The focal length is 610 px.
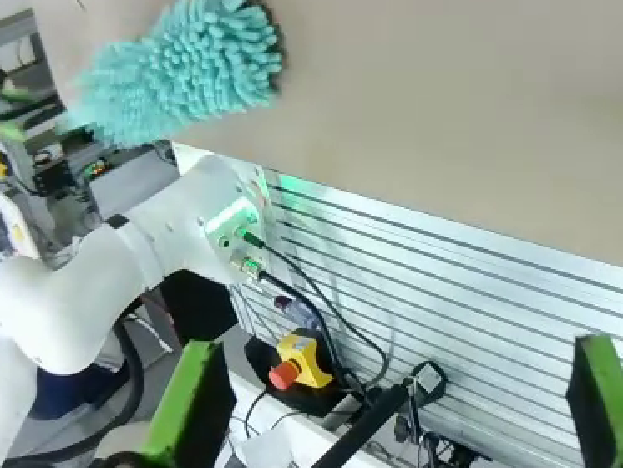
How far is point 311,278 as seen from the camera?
2.932 feet

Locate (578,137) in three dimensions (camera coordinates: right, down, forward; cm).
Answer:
(15.3, -5.4, 32.1)

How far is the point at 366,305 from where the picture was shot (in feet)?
2.720

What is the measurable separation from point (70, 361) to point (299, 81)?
0.475 m

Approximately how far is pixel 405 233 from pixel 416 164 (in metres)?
0.272

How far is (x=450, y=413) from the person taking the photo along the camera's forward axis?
2.687ft

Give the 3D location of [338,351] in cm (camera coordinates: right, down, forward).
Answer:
(4.0, 18.7, 95.1)

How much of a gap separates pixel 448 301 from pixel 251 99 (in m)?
0.350

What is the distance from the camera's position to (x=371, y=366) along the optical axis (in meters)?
0.901

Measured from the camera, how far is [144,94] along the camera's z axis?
1.868ft

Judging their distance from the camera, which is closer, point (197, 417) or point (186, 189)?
point (197, 417)

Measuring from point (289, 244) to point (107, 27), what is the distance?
15.82 inches

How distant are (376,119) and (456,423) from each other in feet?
1.793

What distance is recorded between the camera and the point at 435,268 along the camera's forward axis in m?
0.685

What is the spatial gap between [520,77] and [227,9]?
25.1 cm

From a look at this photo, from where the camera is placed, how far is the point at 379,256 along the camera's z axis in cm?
75.1

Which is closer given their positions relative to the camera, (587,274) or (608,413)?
(608,413)

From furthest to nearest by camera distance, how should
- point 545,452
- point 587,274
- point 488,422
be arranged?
point 488,422 → point 545,452 → point 587,274

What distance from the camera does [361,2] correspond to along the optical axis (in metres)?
0.385

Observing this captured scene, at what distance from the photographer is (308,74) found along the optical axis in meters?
0.461

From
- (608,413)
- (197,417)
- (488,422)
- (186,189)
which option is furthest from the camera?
(186,189)

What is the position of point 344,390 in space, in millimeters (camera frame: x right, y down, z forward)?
(51, 257, 973)

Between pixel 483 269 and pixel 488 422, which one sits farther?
pixel 488 422
